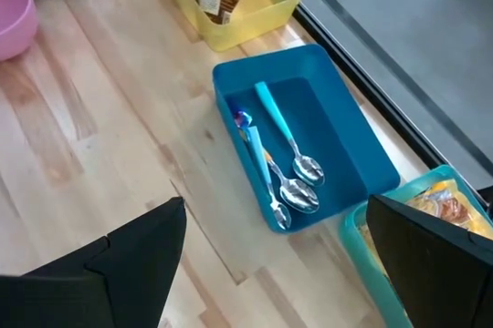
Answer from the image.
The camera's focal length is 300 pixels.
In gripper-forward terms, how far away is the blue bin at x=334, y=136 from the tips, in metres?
~0.372 metres
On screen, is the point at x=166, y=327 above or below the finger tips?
below
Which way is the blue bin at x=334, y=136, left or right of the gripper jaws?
right
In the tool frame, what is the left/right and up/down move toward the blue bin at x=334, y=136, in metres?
0.114 metres right; 0.074 metres down
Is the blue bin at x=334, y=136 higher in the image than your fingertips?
yes
